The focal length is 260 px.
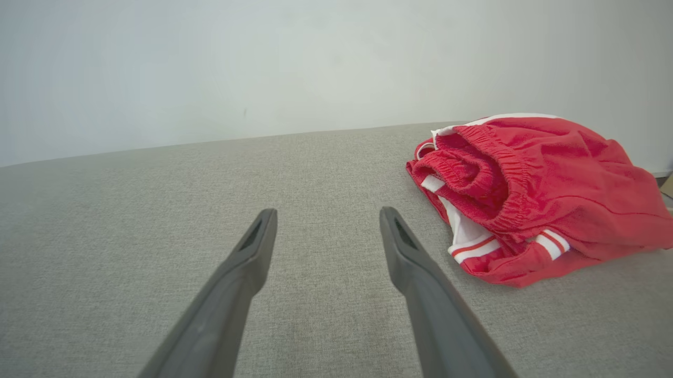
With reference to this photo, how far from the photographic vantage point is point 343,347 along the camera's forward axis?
0.17 meters

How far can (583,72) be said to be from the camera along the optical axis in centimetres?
56.8

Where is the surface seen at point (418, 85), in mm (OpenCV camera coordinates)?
(180, -273, 566)

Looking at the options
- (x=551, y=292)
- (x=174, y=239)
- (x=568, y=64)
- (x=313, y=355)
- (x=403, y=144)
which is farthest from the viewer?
(x=568, y=64)

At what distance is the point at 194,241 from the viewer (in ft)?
0.78

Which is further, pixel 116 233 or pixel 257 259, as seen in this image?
pixel 116 233

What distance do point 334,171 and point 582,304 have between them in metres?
0.26

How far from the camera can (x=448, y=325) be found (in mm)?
63

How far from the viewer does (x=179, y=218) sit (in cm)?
26.1

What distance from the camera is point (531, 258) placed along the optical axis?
0.534 ft

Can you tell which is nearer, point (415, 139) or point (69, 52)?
point (415, 139)

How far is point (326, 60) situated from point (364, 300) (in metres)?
0.50

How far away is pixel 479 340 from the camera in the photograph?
0.06 meters

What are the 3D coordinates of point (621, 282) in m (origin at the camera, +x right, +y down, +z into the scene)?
(0.222, 0.058, 0.190)

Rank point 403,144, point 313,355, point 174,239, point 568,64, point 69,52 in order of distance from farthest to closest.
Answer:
1. point 568,64
2. point 69,52
3. point 403,144
4. point 174,239
5. point 313,355

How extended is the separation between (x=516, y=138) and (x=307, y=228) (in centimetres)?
19.4

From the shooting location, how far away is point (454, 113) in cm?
60.7

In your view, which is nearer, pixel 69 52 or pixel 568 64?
pixel 69 52

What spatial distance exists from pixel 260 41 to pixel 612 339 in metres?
0.63

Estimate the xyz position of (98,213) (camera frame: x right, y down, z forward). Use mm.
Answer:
(-260, 6, 273)

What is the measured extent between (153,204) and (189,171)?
0.07 m

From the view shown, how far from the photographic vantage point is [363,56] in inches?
20.76

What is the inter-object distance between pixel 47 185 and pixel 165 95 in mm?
298
